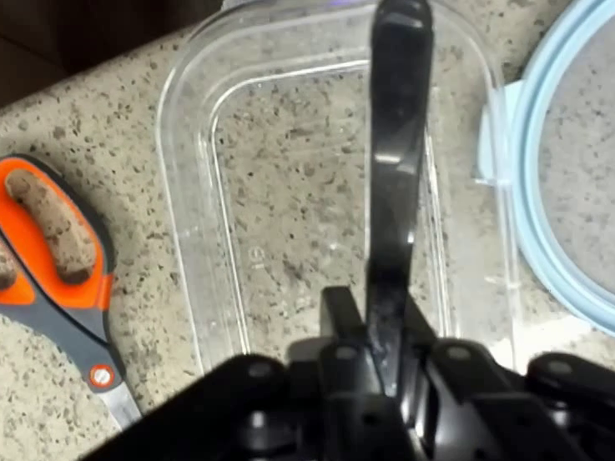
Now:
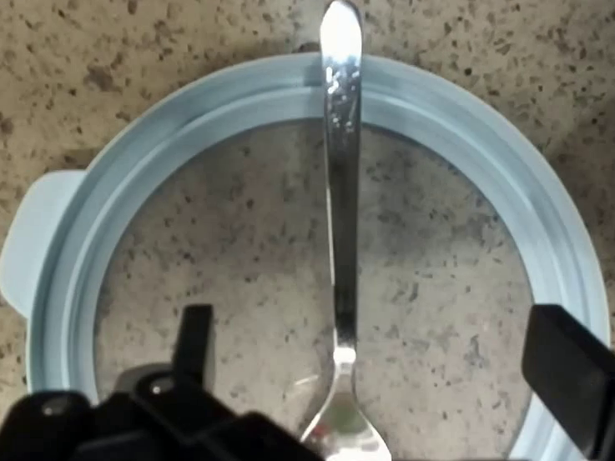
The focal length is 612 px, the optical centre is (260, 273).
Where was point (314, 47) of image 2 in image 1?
out of view
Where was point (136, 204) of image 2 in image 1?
[559, 85]
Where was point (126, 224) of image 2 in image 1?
[554, 101]
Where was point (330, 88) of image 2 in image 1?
out of view
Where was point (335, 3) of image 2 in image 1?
out of view
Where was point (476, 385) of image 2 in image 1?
out of view
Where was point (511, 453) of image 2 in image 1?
out of view
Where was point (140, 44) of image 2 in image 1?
out of view
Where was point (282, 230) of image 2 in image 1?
out of view
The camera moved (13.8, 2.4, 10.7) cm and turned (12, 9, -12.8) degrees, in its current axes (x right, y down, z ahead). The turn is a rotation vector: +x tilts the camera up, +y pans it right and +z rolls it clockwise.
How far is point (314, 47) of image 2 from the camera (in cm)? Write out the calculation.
In image 1: out of view, so can't triangulate
Depth ≈ 20.8 cm
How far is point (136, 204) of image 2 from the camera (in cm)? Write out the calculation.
In image 1: (559, 85)
Lens distortion: small
Corrected for the turn = (559, 85) rotated by (-12, -9, 12.8) degrees = (458, 279)
Parallax in x = 458 - 136 = 322 px
Pixels from centre = 458 - 260 = 198 px
Depth = (focal length · move right - pixels from centre · move ahead) / parallax = (612 · 13.8 - 198 · 10.7) / 322 = (8445.6 - 2118.6) / 322 = 6327 / 322 = 19.6 cm
